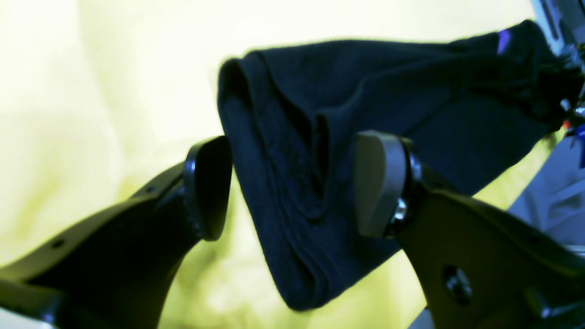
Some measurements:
Q: At what distance from the camera does point column 138, row 83 appear in m? Round it. Digits only.
A: 0.12
Q: Tell me how far into the scene point column 450, row 122 sits, measured from the camera. (Unit: m) Round it. Digits only.
A: 0.26
Q: Can you tell me whether point column 197, row 225 or point column 179, row 129 is closer to the camera?
A: point column 197, row 225
Q: Quick one: depth of point column 235, row 273 in m? Round it. Digits only.
A: 0.13
Q: Which object has the greater depth, point column 500, row 161 or point column 156, row 72?
A: point column 500, row 161
Q: In the actual world, point column 138, row 83 is how far from point column 500, row 161 in m? Round it. Digits only.
A: 0.37
